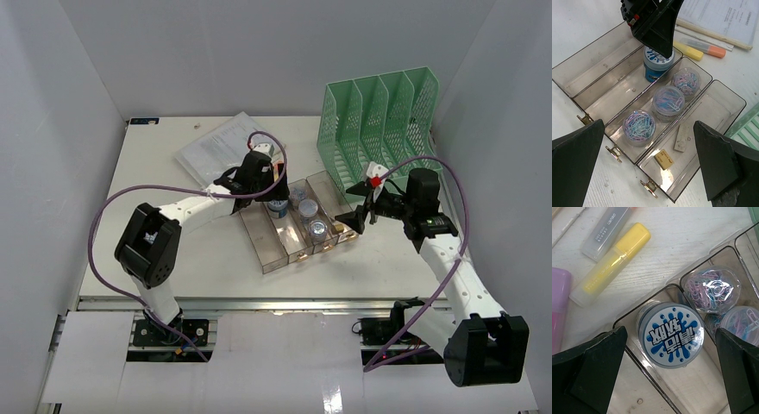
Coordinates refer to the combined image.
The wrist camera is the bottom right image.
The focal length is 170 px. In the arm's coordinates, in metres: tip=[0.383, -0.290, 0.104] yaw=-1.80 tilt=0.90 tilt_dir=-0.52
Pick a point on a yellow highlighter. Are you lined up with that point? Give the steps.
Yellow highlighter: at (610, 263)
Spot straight below the gripper: (666, 329)
Gap right in the picture ≈ -0.050 m
Gap up in the picture ≈ 0.070 m
Picture right, in the arm's axes = (cos(yaw), sin(yaw)) = (cos(-1.80), sin(-1.80)) = (-0.227, -0.974)
Picture up, in the arm's axes = (-sin(yaw), cos(yaw)) = (0.974, -0.227)
Move = gap right × picture right + gap up × picture up = -0.050 × (-0.227, -0.974) + 0.070 × (0.974, -0.227) = (0.080, 0.033) m
New position = tip + move = (0.383, -0.290) + (0.080, 0.033) = (0.463, -0.257) m
Length of the move = √(0.080² + 0.033²) = 0.087 m
Lined up (within 0.02 m)? 0.087 ≥ 0.02, so no
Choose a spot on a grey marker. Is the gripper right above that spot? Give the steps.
Grey marker: at (606, 230)
Spot straight below the gripper: (666, 329)
Gap right in the picture ≈ -0.056 m
Gap up in the picture ≈ 0.106 m
Picture right, in the arm's axes = (cos(yaw), sin(yaw)) = (cos(-1.80), sin(-1.80)) = (-0.227, -0.974)
Picture up, in the arm's axes = (-sin(yaw), cos(yaw)) = (0.974, -0.227)
Move = gap right × picture right + gap up × picture up = -0.056 × (-0.227, -0.974) + 0.106 × (0.974, -0.227) = (0.116, 0.030) m
New position = tip + move = (0.383, -0.290) + (0.116, 0.030) = (0.499, -0.260) m
Length of the move = √(0.116² + 0.030²) = 0.120 m
Lined up (within 0.02 m)? 0.120 ≥ 0.02, so no
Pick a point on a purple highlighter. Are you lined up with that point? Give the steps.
Purple highlighter: at (554, 306)
Spot straight below the gripper: (666, 329)
Gap right in the picture ≈ -0.108 m
Gap up in the picture ≈ 0.021 m
Picture right, in the arm's axes = (cos(yaw), sin(yaw)) = (cos(-1.80), sin(-1.80)) = (-0.227, -0.974)
Picture up, in the arm's axes = (-sin(yaw), cos(yaw)) = (0.974, -0.227)
Move = gap right × picture right + gap up × picture up = -0.108 × (-0.227, -0.974) + 0.021 × (0.974, -0.227) = (0.045, 0.100) m
New position = tip + move = (0.383, -0.290) + (0.045, 0.100) = (0.428, -0.190) m
Length of the move = √(0.045² + 0.100²) = 0.110 m
Lined up (within 0.02 m)? 0.110 ≥ 0.02, so no
